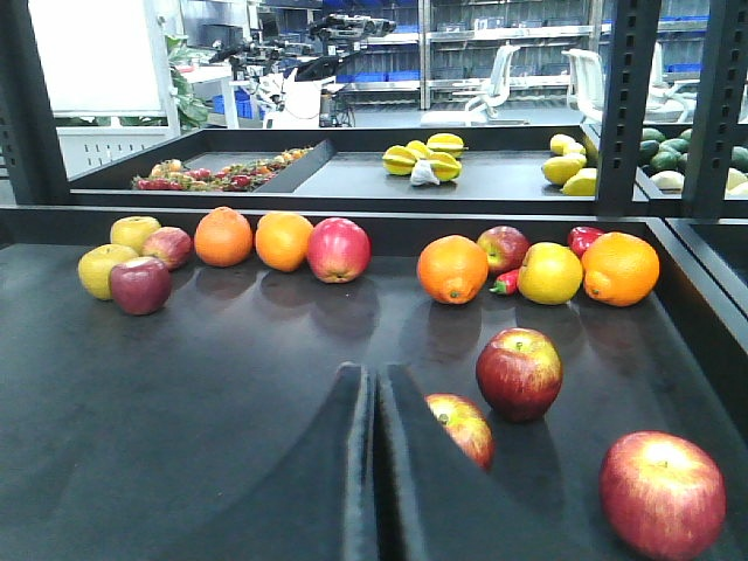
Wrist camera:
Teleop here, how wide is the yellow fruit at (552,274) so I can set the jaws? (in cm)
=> 7.5 cm
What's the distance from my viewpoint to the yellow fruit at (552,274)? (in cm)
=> 73.5 cm
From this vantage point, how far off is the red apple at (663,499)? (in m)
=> 0.374 m
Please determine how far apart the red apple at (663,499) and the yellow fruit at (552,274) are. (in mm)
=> 389 mm
